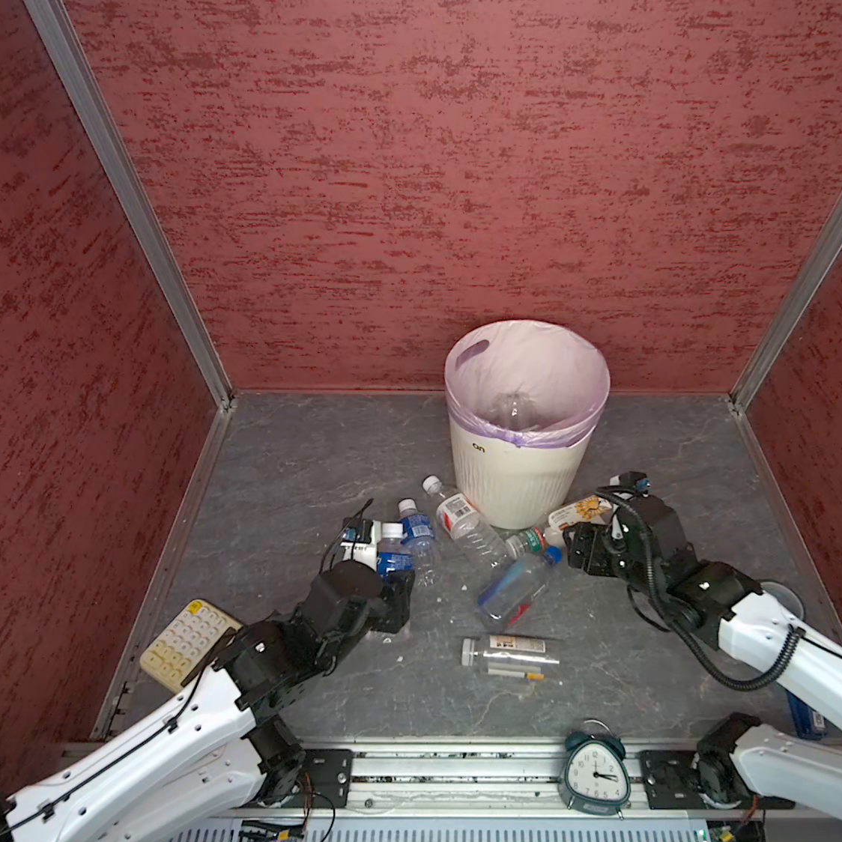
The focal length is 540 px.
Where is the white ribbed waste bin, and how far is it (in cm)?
(506, 485), 89.9 cm
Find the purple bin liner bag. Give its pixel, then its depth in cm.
(523, 383), 103.9 cm
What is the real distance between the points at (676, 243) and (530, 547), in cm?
60.6
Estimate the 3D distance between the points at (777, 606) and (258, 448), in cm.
96.8
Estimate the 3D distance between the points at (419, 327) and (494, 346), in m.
0.226
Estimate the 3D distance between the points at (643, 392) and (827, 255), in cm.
42.8
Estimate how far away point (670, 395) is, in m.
1.248
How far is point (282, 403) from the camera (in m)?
1.229
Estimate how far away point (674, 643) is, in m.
0.889
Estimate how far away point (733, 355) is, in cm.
118.5
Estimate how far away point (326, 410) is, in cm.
121.5
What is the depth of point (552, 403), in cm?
103.5
